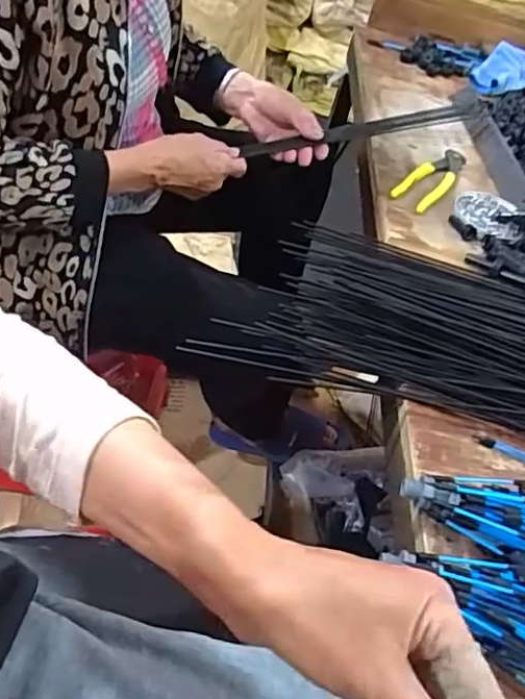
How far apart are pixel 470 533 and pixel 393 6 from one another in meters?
0.927

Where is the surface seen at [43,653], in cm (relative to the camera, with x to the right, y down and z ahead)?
(-14.4, 20.2, 41.9)

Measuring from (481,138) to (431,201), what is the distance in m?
0.199

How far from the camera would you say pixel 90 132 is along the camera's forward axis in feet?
2.234

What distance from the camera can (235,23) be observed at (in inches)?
73.05

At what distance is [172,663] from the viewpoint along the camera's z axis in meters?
0.425

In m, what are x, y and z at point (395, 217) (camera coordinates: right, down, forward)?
(0.149, -0.146, 0.694)

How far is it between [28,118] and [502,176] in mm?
567

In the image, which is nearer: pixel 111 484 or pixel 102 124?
pixel 111 484

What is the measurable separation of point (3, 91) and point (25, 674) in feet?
1.622

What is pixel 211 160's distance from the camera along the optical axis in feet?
2.413

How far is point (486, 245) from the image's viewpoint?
26.85 inches

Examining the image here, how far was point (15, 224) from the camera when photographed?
0.661 m

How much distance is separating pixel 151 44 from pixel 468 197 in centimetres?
41.2

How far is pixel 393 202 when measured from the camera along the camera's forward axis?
709 mm

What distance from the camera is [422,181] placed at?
0.748 metres

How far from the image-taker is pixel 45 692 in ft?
1.320

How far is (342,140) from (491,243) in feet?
0.801

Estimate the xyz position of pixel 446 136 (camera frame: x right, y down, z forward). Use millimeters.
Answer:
(255, -292, 861)
